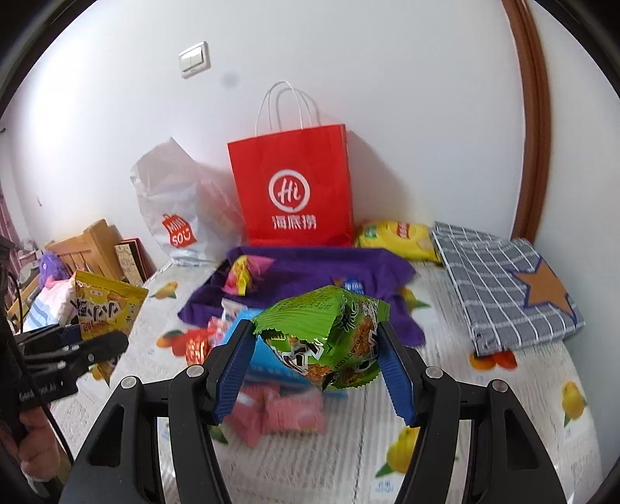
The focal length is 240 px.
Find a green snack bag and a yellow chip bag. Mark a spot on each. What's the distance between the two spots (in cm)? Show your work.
Green snack bag: at (321, 333), depth ≈ 8.9 cm
Yellow chip bag: at (407, 240), depth ≈ 46.9 cm
Offset in the image plane ≈ 20.5 cm
Depth offset = 46.9 − 8.9 = 38.0 cm
Total distance = √(offset in the image plane² + depth offset²) = √(20.5² + 38.0²) = 43.2 cm
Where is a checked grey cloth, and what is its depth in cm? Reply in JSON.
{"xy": [481, 263], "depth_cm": 39.8}
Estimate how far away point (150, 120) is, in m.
0.479
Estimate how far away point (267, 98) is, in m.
0.429
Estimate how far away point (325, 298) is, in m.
0.103
